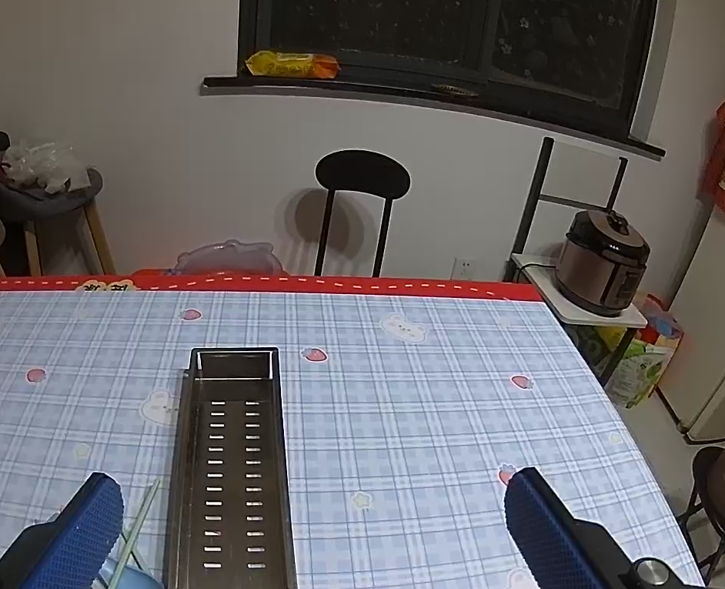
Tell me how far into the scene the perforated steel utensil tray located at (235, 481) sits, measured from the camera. 41.0 cm
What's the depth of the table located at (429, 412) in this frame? 52.4 cm
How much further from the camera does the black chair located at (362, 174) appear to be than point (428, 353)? 59.3 cm
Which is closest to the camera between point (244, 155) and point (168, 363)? point (168, 363)
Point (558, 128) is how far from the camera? 139.9 cm
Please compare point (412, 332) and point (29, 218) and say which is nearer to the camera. point (412, 332)
